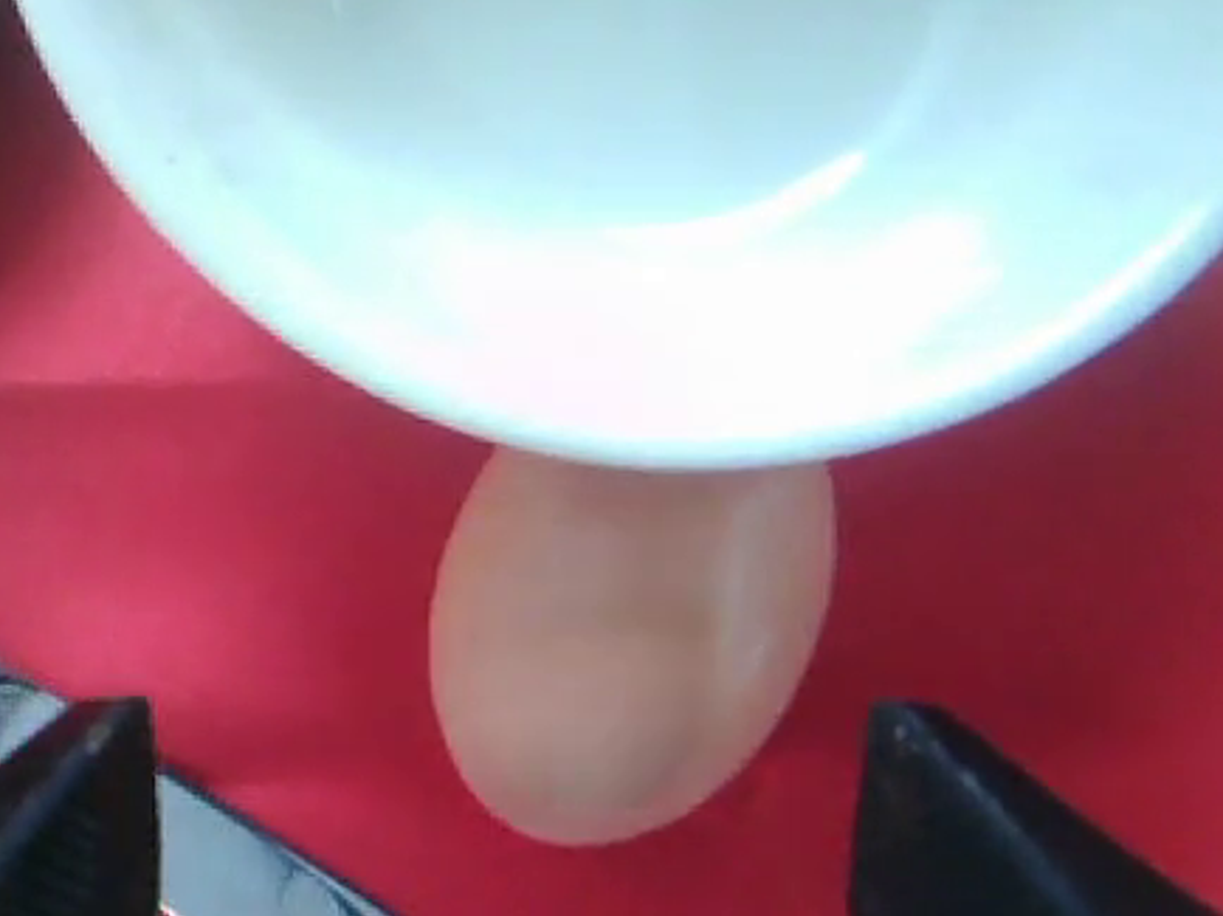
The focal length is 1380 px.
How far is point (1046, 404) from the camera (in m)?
0.17
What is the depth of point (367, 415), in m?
0.18
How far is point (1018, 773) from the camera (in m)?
0.10
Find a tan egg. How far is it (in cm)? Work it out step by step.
Position in the image: (629, 618)
Opposite edges: (433, 643), (808, 660)
Apparent size = √((808 − 433)² + (660 − 643)²) = 375 px
Physical size ≈ 4.1 cm
Depth = focal length × physical size / apparent size = 1380 × 4.1 / 375 = 15.1 cm
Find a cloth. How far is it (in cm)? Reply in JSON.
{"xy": [1142, 570], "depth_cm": 17.3}
